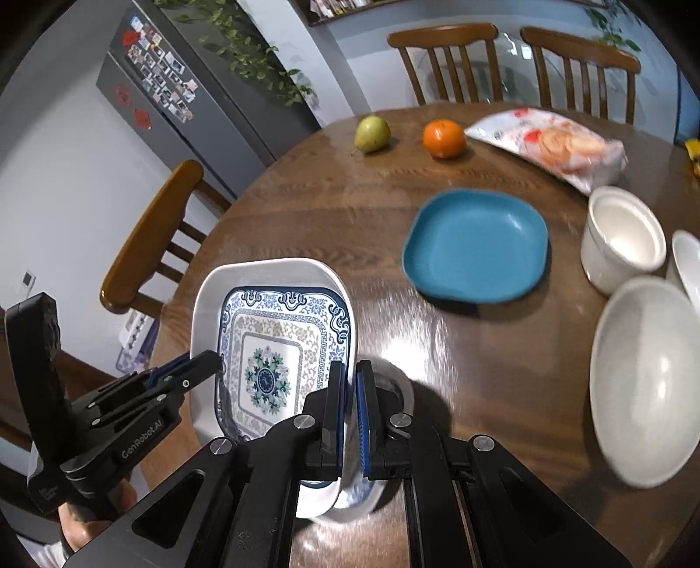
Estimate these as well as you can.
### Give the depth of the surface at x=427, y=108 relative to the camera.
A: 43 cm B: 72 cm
A

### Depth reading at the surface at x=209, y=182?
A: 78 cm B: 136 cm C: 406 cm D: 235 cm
B

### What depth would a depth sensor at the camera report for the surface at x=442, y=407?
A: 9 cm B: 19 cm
B

